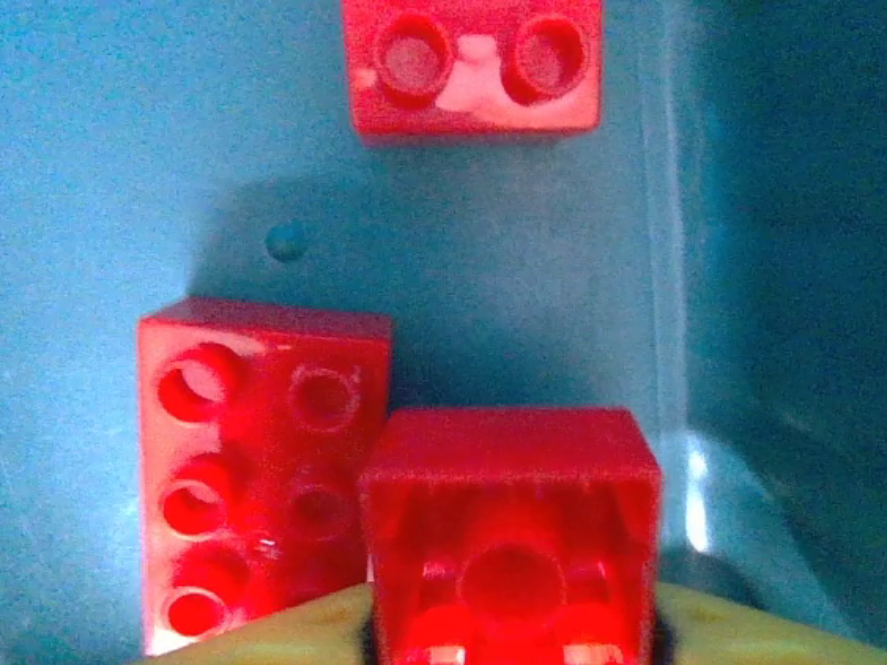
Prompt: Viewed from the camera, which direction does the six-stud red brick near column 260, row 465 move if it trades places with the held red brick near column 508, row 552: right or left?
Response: Right

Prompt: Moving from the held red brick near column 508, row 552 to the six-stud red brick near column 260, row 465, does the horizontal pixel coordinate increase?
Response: No

